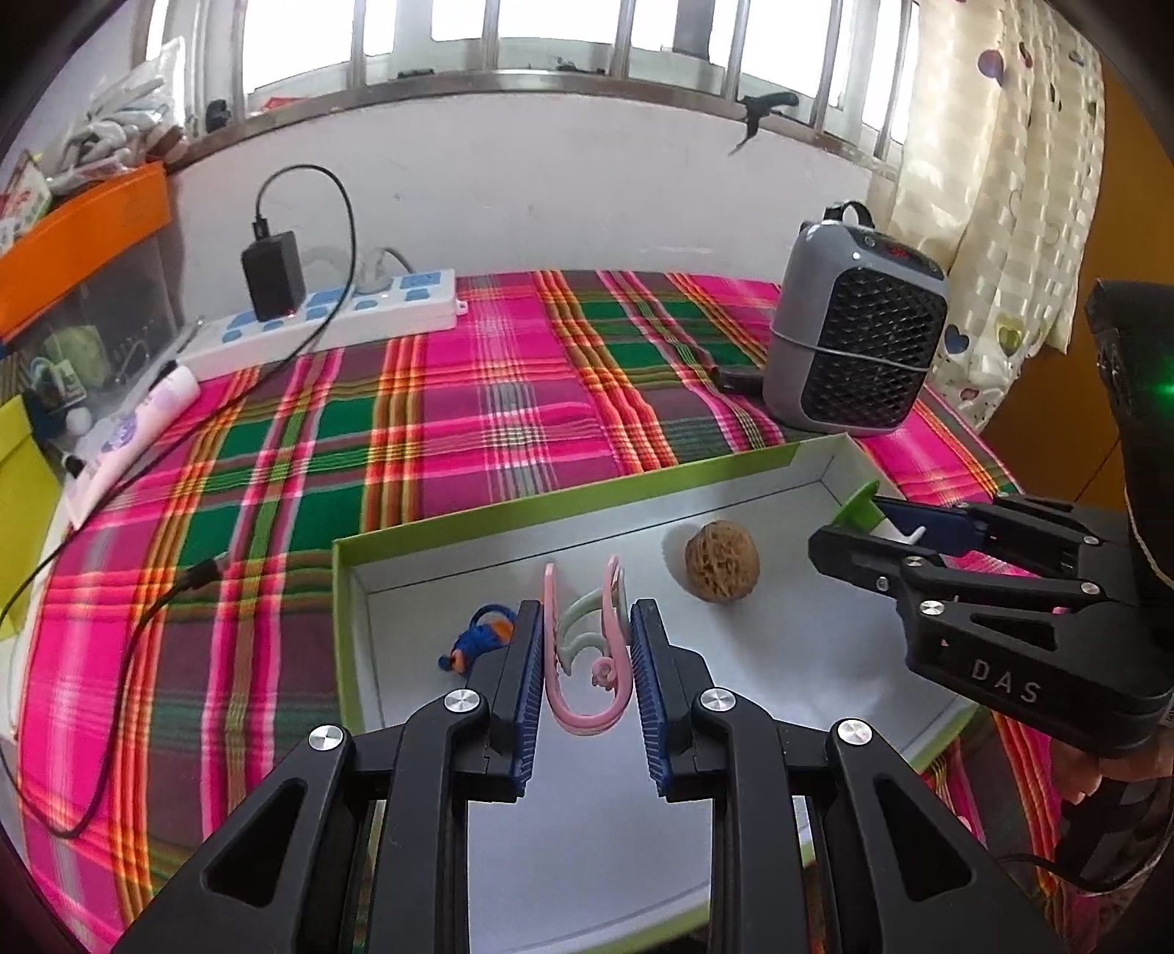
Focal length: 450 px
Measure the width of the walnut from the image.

2.9 centimeters

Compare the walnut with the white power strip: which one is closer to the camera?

the walnut

